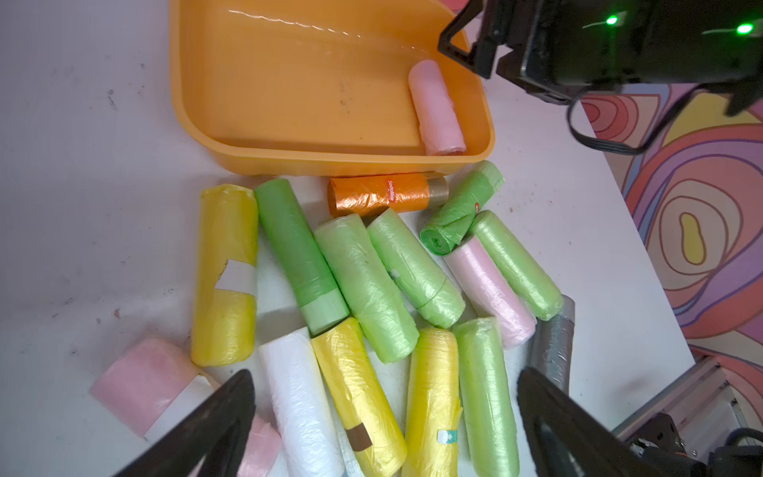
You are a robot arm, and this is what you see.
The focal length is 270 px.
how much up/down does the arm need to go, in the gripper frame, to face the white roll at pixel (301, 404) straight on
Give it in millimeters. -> Down by 133 millimetres
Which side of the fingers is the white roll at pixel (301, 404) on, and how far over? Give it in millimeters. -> Left by 69 millimetres
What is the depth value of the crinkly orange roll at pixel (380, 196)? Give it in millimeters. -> Roughly 301 millimetres
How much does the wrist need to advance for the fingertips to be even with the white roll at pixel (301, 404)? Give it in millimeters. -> Roughly 78 millimetres
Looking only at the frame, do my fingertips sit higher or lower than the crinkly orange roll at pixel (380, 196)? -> Lower
